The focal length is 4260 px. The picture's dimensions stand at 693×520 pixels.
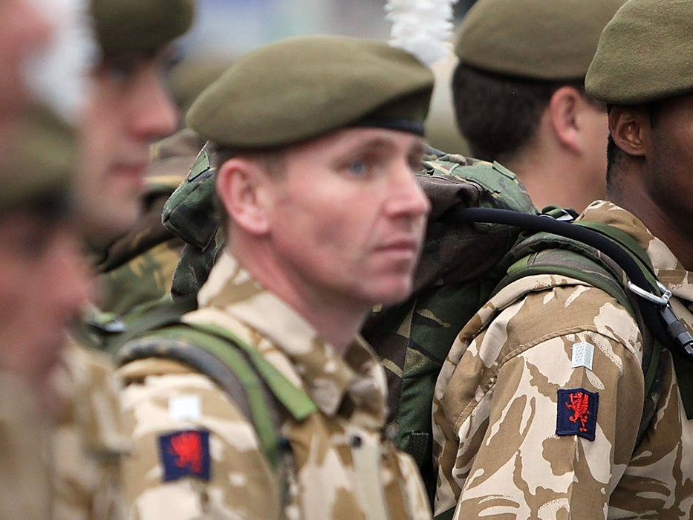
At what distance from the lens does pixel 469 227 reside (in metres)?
8.42

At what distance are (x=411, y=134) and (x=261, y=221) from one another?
0.31 meters

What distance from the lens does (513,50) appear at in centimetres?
994

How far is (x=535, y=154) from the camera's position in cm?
1004

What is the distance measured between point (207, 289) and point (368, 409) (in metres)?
0.32

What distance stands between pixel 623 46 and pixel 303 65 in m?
2.02

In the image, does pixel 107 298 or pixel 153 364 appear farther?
pixel 107 298

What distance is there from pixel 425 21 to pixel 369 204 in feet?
5.91

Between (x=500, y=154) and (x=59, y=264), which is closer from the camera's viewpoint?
(x=59, y=264)

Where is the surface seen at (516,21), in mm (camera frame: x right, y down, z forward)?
(401, -561, 10041)

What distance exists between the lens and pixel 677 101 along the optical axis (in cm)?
854

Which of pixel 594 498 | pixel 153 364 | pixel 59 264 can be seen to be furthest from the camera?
pixel 594 498

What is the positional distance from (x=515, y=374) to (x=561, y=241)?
18.9 inches

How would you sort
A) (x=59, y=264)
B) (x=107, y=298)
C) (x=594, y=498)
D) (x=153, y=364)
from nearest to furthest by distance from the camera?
(x=59, y=264) < (x=153, y=364) < (x=594, y=498) < (x=107, y=298)

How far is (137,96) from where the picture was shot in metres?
6.21

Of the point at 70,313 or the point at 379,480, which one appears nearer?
the point at 70,313

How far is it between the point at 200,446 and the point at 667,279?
8.90 ft

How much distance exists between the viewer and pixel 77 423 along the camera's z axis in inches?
218

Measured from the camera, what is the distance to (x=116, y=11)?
6232mm

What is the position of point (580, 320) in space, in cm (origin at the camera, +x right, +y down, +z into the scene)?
(43, 11, 784)

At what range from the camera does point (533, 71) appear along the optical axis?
9844mm

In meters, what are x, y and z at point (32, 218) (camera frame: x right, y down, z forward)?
(-0.32, -0.04, 4.39)

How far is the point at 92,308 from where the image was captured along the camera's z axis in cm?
782
